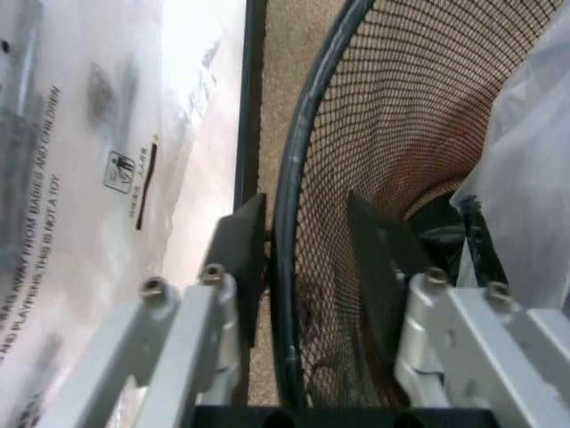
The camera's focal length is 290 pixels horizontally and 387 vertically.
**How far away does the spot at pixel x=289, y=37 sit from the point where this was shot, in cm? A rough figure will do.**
roughly 43 cm

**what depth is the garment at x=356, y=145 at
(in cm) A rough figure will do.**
This photo doesn't show any garment.

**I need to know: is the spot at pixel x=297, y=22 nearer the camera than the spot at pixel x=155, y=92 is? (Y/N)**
N

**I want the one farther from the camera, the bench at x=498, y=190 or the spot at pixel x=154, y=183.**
No bench in view, so I can't say.

